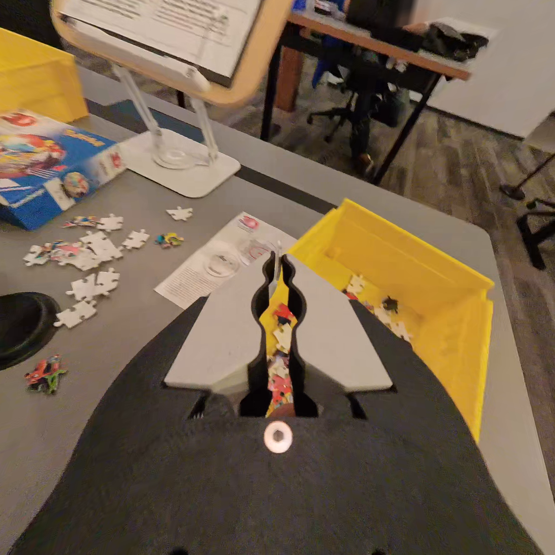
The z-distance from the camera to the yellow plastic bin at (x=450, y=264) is 11.5 in.
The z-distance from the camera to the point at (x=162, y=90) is 88.5 in.
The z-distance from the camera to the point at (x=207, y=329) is 3.2 in.
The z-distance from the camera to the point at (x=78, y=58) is 90.1 in.
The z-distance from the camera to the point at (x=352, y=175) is 77.2 in.
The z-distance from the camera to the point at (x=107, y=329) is 10.6 in.
